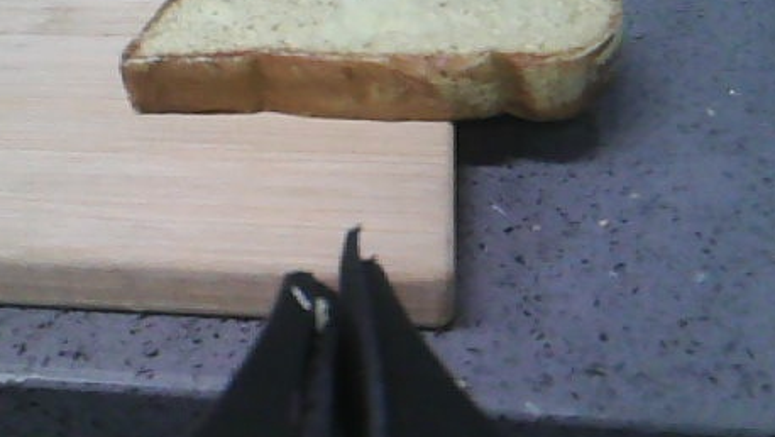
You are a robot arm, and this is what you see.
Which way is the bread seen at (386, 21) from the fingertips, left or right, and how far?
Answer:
0.6 inches right.
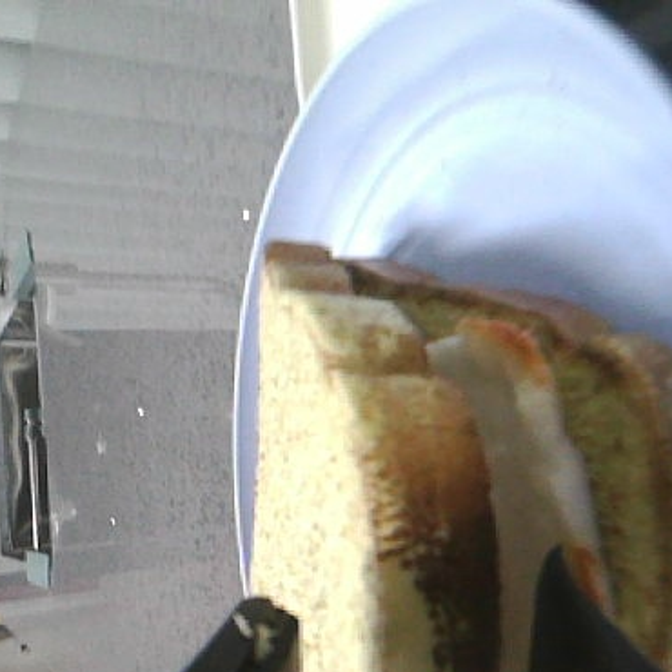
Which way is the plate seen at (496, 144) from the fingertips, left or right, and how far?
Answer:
0.8 inches right.
